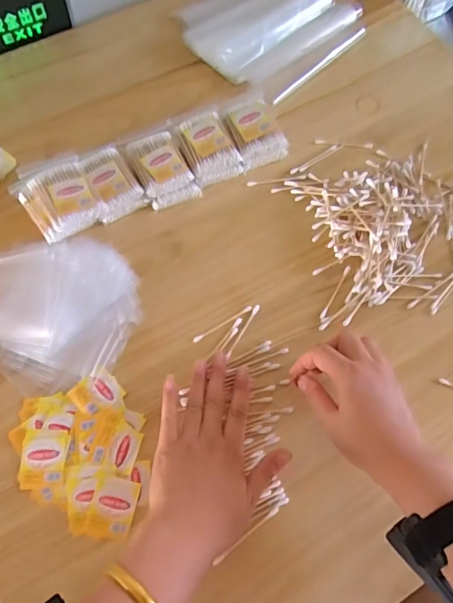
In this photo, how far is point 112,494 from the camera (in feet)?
1.413

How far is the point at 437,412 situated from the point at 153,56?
56.1 centimetres

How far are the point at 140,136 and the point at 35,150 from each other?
5.30 inches

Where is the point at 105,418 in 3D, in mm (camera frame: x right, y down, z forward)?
(-116, 113, 454)

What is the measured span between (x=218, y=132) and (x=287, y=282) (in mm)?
191

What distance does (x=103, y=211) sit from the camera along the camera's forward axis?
0.502m

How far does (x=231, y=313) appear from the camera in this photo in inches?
19.76

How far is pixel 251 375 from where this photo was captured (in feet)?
1.547

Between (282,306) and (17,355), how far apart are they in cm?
27.6

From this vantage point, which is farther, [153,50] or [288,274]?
[153,50]

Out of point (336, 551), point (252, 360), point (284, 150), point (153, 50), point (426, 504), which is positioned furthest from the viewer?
point (153, 50)

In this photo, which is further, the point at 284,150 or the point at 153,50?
the point at 153,50

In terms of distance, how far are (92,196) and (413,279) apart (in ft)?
1.167

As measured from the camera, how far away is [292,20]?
63.3cm

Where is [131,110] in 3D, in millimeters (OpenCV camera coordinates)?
(-123, -247, 612)

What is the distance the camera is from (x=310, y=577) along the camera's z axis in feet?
1.347

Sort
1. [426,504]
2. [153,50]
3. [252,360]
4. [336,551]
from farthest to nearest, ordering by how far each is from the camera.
[153,50]
[252,360]
[336,551]
[426,504]

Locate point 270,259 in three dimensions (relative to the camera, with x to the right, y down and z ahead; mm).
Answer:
(49, -47, 525)

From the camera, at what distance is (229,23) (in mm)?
624

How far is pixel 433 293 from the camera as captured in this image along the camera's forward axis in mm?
511

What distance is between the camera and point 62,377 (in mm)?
469

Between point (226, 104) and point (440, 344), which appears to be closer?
point (440, 344)

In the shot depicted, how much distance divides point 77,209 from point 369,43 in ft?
1.529
